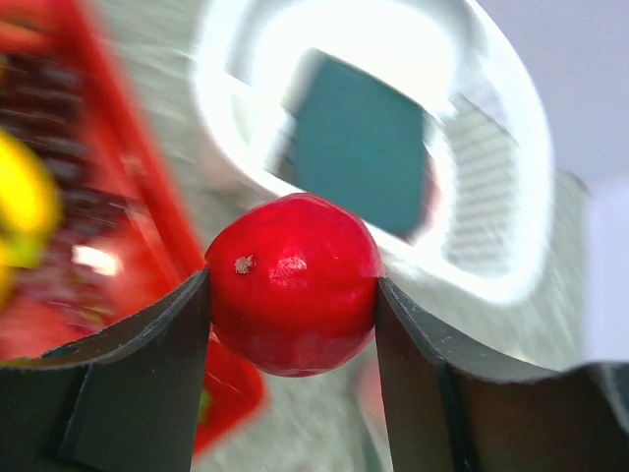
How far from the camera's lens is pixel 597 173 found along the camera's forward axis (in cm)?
76.7

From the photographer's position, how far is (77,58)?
0.347 meters

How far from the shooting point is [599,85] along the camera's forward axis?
56.5 centimetres

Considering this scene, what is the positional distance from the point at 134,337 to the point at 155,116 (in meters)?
0.379

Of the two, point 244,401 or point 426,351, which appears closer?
point 426,351

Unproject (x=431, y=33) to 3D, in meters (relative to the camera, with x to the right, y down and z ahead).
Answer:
(0.142, -0.245, 0.457)

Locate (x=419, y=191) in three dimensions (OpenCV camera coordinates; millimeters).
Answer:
(125, -56, 453)

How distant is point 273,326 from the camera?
127mm

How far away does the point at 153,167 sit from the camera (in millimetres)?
322

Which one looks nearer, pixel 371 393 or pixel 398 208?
pixel 398 208

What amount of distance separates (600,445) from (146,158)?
0.342 meters

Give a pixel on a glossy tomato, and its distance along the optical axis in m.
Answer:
(295, 256), 0.126 m

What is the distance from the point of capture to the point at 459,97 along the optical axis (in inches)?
20.37

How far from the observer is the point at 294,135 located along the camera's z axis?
38.4 centimetres

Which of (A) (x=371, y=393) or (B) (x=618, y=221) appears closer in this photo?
(A) (x=371, y=393)

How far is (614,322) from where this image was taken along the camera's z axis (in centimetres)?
72.8

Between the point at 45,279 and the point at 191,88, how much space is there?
9.85 inches

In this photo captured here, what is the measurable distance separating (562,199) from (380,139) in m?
0.543
